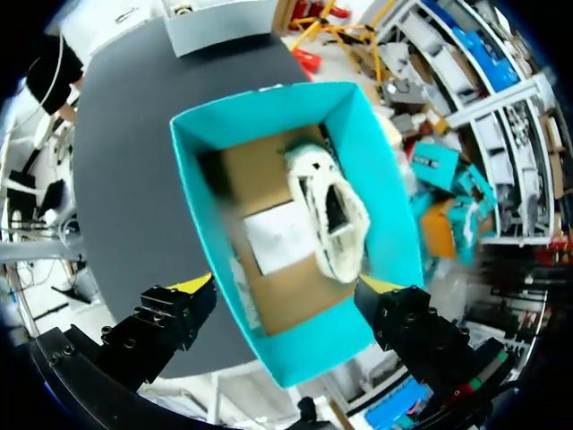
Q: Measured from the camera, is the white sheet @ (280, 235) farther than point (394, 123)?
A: No
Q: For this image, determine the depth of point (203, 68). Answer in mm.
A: Roughly 339 mm
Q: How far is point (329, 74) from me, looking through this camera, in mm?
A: Roughly 1295 mm
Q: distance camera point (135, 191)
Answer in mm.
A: Roughly 295 mm
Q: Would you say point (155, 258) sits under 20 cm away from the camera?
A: No
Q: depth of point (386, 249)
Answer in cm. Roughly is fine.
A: Roughly 31 cm
